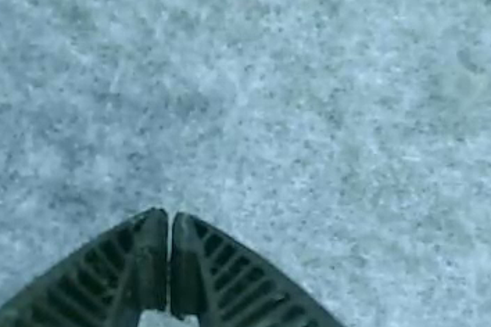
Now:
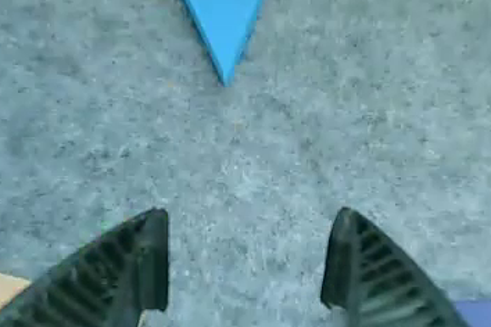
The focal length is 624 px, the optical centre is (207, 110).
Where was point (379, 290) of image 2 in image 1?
on the gripper
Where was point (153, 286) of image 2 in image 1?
on the gripper
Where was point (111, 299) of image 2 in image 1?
on the gripper
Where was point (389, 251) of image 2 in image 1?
on the gripper
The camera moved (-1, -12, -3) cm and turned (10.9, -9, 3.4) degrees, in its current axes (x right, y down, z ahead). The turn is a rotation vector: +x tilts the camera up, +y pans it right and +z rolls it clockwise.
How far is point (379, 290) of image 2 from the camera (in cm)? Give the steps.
Match in image 1: it moves with the camera, so can't triangulate
Depth ≈ 10.1 cm
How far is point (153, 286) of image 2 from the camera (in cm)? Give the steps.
Match in image 1: it moves with the camera, so can't triangulate
Depth ≈ 11.6 cm
